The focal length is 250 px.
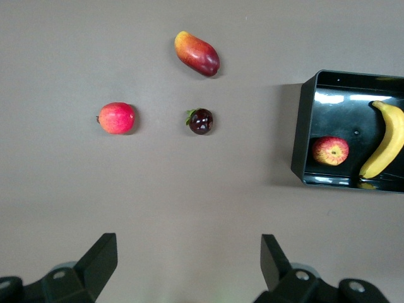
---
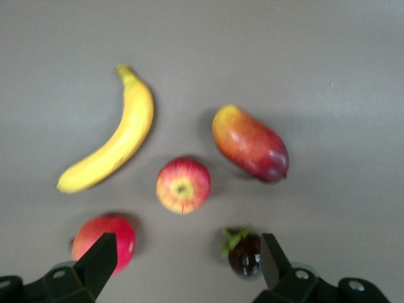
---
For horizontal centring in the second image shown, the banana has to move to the right.
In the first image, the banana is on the right.
